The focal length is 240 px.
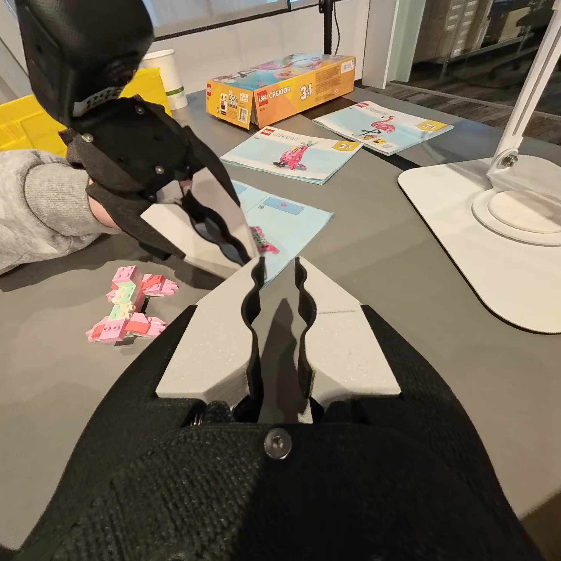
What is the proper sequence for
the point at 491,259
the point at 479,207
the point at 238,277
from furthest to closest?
the point at 479,207
the point at 491,259
the point at 238,277

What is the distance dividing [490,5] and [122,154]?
4225mm

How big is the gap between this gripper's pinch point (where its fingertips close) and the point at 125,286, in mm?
150

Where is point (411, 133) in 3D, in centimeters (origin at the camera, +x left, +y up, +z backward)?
(-20.1, 22.5, -36.1)

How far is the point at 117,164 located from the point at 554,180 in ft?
1.328

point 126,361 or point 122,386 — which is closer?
point 122,386

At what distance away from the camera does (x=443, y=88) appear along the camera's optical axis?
247.0cm

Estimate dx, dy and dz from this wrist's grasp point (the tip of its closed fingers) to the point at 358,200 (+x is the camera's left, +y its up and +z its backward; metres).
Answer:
(-0.093, 0.081, -0.124)

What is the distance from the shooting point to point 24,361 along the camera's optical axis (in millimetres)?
198

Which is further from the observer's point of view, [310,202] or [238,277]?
[310,202]

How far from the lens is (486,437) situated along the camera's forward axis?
0.128 m

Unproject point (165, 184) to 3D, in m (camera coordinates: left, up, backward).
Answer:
(0.088, 0.073, -0.179)

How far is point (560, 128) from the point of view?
1.697 m

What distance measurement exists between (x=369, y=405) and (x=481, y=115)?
9.550ft

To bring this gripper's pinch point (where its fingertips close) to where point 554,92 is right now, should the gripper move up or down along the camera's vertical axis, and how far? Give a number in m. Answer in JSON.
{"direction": "up", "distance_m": 1.646}

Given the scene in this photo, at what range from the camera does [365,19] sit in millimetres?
2604

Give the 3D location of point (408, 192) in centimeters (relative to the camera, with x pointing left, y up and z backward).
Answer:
(-14.5, 10.1, -26.8)

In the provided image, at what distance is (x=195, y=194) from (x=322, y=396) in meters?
0.170

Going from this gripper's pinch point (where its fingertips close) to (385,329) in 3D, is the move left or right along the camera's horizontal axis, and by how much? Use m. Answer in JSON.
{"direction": "right", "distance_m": 0.038}

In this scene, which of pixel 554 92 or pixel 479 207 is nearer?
pixel 479 207

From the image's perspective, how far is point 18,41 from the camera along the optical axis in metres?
1.824

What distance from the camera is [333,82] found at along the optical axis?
0.494 metres

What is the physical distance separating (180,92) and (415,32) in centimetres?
335.9

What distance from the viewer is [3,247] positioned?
214 millimetres

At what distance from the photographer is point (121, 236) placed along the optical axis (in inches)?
11.59

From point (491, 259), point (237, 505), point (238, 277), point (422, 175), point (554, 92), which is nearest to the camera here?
point (237, 505)

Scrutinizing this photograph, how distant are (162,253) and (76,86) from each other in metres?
0.112
